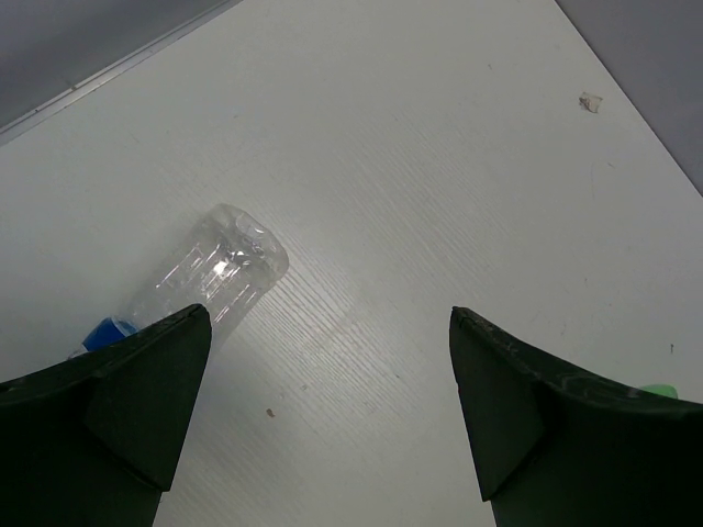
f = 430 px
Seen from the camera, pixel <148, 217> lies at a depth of 29.7 cm.
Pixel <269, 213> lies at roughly 32.4 cm from the camera.
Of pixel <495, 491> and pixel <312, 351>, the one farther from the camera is pixel <312, 351>.
